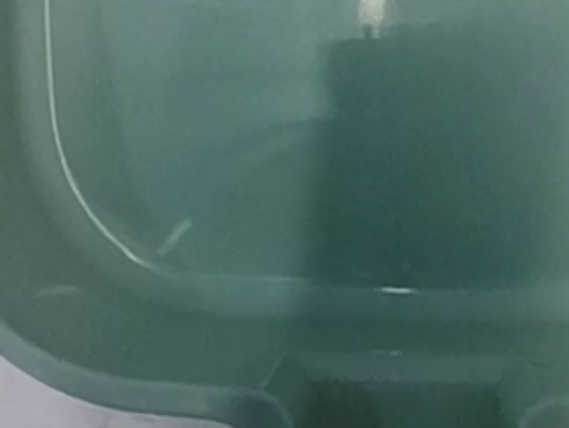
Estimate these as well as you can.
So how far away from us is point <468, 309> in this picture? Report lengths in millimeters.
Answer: 93 millimeters
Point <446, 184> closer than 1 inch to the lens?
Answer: no
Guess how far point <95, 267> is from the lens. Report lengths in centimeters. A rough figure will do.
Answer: 10 centimeters
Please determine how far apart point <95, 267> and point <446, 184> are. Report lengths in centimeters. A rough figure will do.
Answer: 6 centimeters
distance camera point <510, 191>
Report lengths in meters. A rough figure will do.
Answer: 0.09 meters
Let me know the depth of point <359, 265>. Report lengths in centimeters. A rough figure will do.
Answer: 10 centimeters
